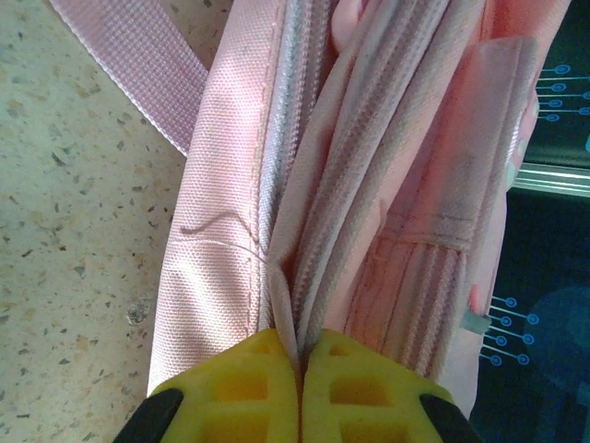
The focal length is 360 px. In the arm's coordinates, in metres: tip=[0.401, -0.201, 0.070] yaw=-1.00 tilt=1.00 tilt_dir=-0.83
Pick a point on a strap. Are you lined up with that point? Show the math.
Strap: pixel (138, 83)
Where the gripper would land if lowered straight down: (163, 291)
Offset right in the picture ≈ 0.000 m
Offset up in the picture ≈ 0.067 m
Picture right, in the arm's axes = (cos(yaw), sin(yaw)) = (cos(-1.00), sin(-1.00)) = (0.540, -0.841)
Picture up, in the arm's axes = (-sin(yaw), cos(yaw)) = (0.841, 0.540)
Move = offset right · picture right + offset up · picture up = 0.000 · (0.540, -0.841) + 0.067 · (0.841, 0.540) = (0.056, 0.036) m
Target = tip + move = (0.401, -0.201) + (0.056, 0.036) = (0.457, -0.165) m
Length of the move = √(0.056² + 0.036²) = 0.067 m
Lined up (within 0.02 m)? 0.067 ≥ 0.02, so no
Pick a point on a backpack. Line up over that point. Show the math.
Backpack: pixel (221, 240)
Where the gripper would land if lowered straight down: (163, 291)
Offset right in the picture ≈ -0.002 m
Offset up in the picture ≈ 0.028 m
Picture right, in the arm's axes = (cos(yaw), sin(yaw)) = (cos(-1.00), sin(-1.00)) = (0.540, -0.841)
Picture up, in the arm's axes = (-sin(yaw), cos(yaw)) = (0.841, 0.540)
Move = offset right · picture right + offset up · picture up = -0.002 · (0.540, -0.841) + 0.028 · (0.841, 0.540) = (0.022, 0.017) m
Target = tip + move = (0.401, -0.201) + (0.022, 0.017) = (0.423, -0.184) m
Length of the move = √(0.022² + 0.017²) = 0.028 m
Already lined up (within 0.02 m)? 0.028 ≥ 0.02, so no
